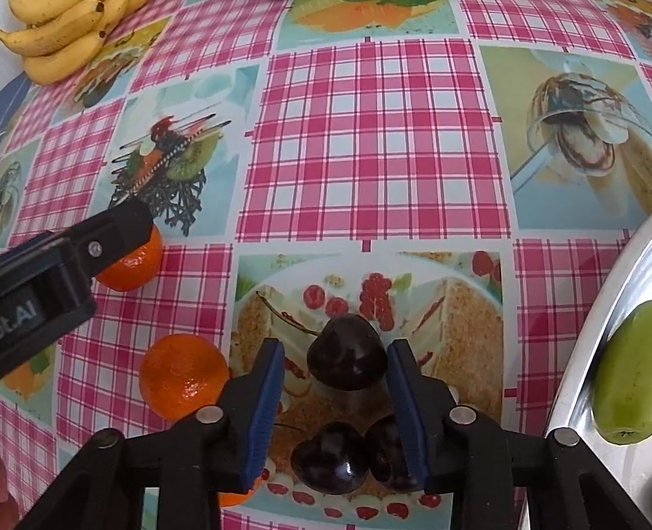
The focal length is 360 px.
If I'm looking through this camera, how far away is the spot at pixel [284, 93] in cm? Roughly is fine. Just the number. 18
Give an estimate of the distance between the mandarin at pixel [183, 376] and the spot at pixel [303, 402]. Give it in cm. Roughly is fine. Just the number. 5
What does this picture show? A gripper with blue-lined jaws reaches toward dark cherries on a red-and-white checked tablecloth printed with food pictures, with orange citrus fruits, bananas and a metal dish holding a green item around it.
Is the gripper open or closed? The gripper is open.
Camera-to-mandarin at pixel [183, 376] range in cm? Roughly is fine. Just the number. 12
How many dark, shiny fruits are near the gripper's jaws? There are three dark, shiny fruits near the jaws.
